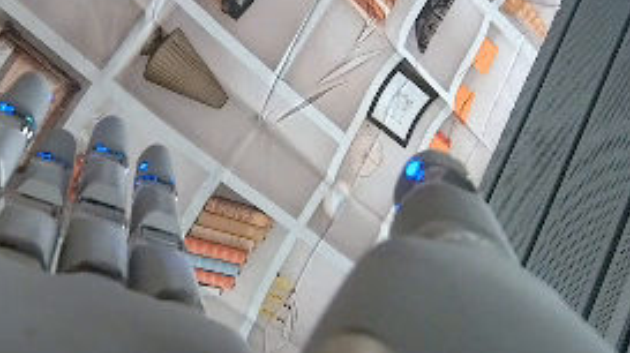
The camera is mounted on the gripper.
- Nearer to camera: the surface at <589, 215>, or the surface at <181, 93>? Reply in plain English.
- The surface at <589, 215> and the surface at <181, 93> differ in depth, and the closer of them is the surface at <181, 93>.
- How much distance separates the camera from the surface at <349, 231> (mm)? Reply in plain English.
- The distance between the lens and the surface at <349, 231> is 860 mm.
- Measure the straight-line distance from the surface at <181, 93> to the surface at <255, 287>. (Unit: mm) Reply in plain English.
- Taking depth into account, the surface at <181, 93> and the surface at <255, 287> are 290 mm apart.
